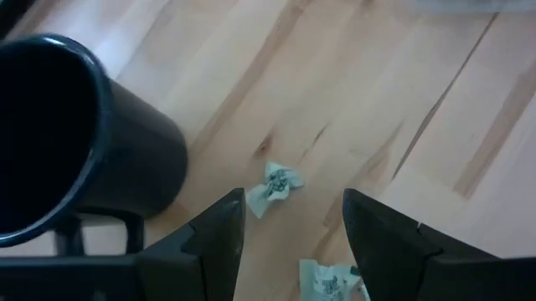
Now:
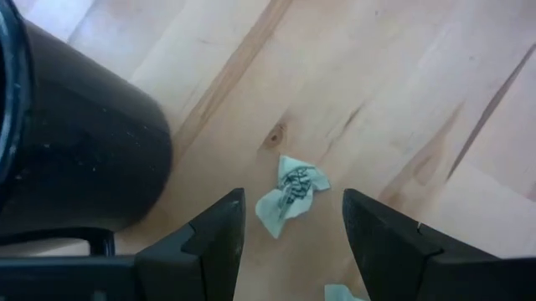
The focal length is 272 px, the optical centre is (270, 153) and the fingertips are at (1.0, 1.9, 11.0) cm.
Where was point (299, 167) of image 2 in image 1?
[280, 169]
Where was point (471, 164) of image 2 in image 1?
[411, 166]
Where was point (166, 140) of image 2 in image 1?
[183, 151]
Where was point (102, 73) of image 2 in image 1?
[143, 104]
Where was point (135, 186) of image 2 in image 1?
[161, 183]
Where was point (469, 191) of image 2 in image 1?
[410, 186]
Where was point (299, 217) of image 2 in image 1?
[280, 208]
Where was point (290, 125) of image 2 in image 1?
[274, 139]
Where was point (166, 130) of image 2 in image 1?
[183, 144]
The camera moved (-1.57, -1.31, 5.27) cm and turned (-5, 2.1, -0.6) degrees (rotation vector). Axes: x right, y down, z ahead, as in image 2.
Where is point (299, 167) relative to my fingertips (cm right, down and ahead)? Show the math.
In image 1: (280, 169)
Lens distortion: small
With the camera's turn undone = (280, 169) rotated by (5, -2.1, 0.6) degrees = (270, 145)
Parallax in x = 270 - 299 = -29 px
Pixels from centre = 270 - 270 = 0 px
Depth = (focal length × move right - pixels from centre × move ahead) / parallax = (272 × (-1.57) - 0 × 5.27) / (-29) = (-427.04 - 0) / (-29) = -427.04 / (-29) = 14.7 cm
Right of the camera = (x - centre x) × depth / focal length = (299 - 270) × 14.7 / 272 = 1.6 cm
Down from the camera = (y - centre y) × depth / focal length = (167 - 153) × 14.7 / 272 = 0.8 cm
From the fingertips = (right, down, depth) - fingertips = (1.6, 0.8, 14.7) - (1.0, 1.9, 11.0) = (0.6, -1.1, 3.7) cm
Between the fingers? no
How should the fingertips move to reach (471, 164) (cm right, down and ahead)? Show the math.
In image 1: (411, 166)
Lens distortion: small
With the camera's turn undone = (411, 166) rotated by (5, -2.1, 0.6) degrees = (398, 144)
Parallax in x = 398 - 471 = -73 px
Pixels from centre = 398 - 270 = 128 px
Depth = (focal length × move right - pixels from centre × move ahead) / parallax = (272 × (-1.57) - 128 × 5.27) / (-73) = (-427.04 - 674.56) / (-73) = -1101.6 / (-73) = 15.1 cm
Right of the camera = (x - centre x) × depth / focal length = (471 - 270) × 15.1 / 272 = 11.2 cm
Down from the camera = (y - centre y) × depth / focal length = (164 - 153) × 15.1 / 272 = 0.6 cm
From the fingertips = (right, down, depth) - fingertips = (11.2, 0.6, 15.1) - (1.0, 1.9, 11.0) = (10.2, -1.3, 4.1) cm
Between the fingers? no
